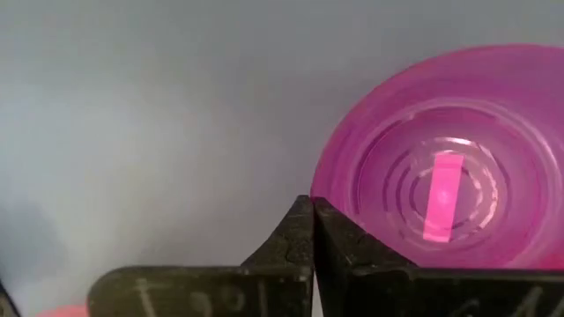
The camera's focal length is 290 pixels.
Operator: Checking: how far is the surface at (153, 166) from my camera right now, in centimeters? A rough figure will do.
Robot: 17 centimeters
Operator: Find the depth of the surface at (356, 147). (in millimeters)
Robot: 147 millimeters
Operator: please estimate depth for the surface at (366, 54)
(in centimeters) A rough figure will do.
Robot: 14 centimeters
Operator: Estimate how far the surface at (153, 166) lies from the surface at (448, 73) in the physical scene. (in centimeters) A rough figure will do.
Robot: 16 centimeters
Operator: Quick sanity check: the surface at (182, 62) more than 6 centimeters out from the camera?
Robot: yes
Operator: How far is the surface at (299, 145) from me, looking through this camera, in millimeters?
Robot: 153 millimeters
